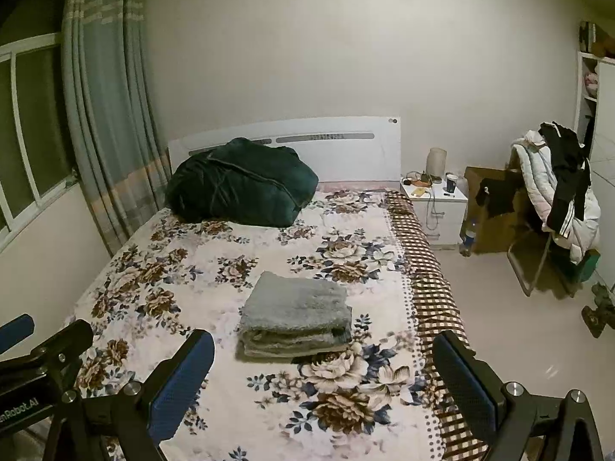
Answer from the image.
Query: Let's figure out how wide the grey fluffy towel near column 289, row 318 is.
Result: 36.9 cm
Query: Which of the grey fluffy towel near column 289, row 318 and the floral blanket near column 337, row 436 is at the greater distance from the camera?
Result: the grey fluffy towel
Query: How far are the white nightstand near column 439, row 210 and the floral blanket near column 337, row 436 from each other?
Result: 169.7 cm
